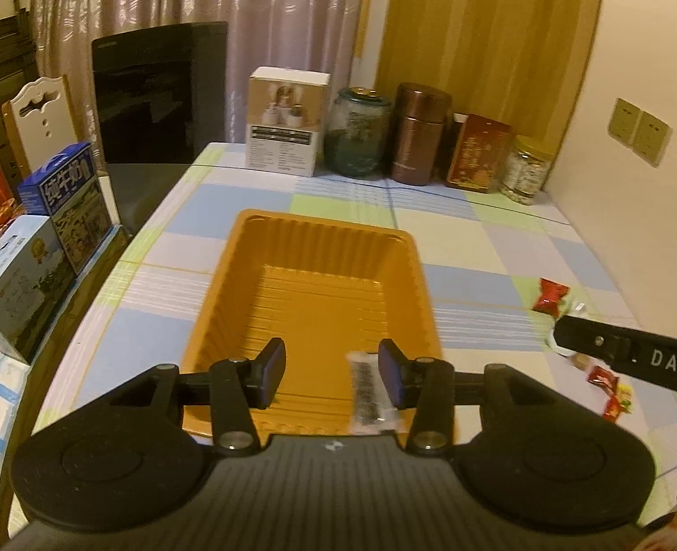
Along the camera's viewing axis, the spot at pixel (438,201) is 619 mm out.
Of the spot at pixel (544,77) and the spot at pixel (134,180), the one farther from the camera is the spot at pixel (134,180).
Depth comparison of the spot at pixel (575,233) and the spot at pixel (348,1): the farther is the spot at pixel (348,1).
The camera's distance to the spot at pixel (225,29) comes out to 732 mm.
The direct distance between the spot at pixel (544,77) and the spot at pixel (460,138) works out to 305 mm.
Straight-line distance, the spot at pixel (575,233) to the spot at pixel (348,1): 1259 mm.
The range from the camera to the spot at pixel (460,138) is 591 mm.
